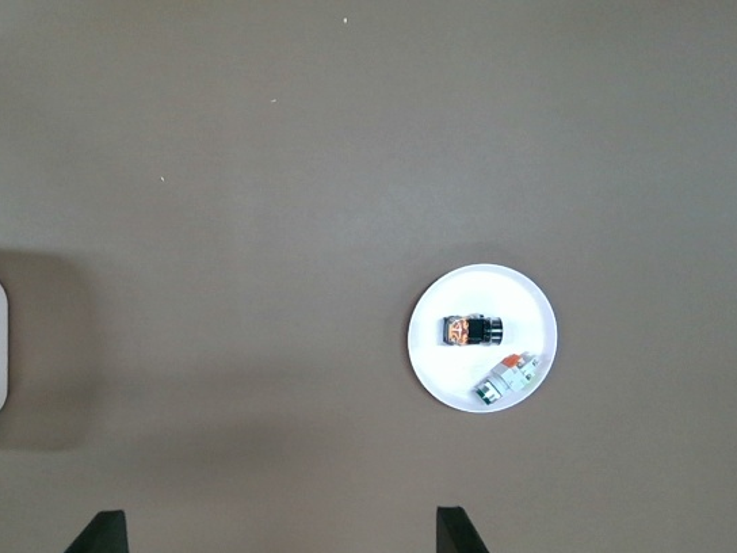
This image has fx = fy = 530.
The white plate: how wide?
7.3 in

